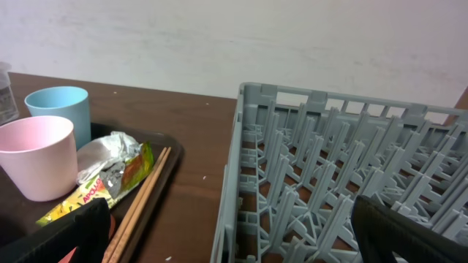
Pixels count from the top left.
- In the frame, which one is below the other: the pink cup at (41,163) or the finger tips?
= the finger tips
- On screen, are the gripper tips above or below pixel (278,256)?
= above
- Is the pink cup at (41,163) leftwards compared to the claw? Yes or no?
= yes
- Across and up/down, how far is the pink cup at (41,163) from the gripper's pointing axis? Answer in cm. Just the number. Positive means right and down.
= (-19.7, 6.0)
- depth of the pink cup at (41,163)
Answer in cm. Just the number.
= 24.2
